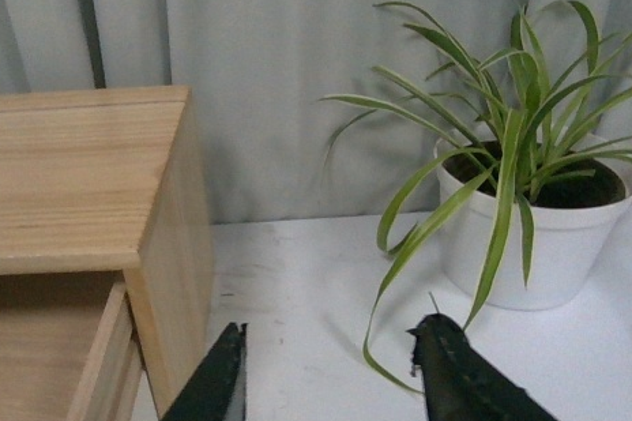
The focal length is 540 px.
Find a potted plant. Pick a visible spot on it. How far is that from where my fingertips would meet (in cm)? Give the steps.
Where the fingertips would meet: at (306, 330), depth ≈ 10.0 cm
Potted plant: at (527, 177), depth ≈ 49.4 cm
Ahead = object depth − fingertip depth = 49.4 − 10.0 = 39.4 cm
Right of the fingertips ≈ 23.4 cm
Down from the fingertips ≈ -5.0 cm
Total distance = √(ahead² + right² + down²) = √(39.4² + 23.4² + (-5.0)²) = 46.1 cm
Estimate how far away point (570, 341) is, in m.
0.486
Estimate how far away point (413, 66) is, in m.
0.554
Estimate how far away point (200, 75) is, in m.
0.549
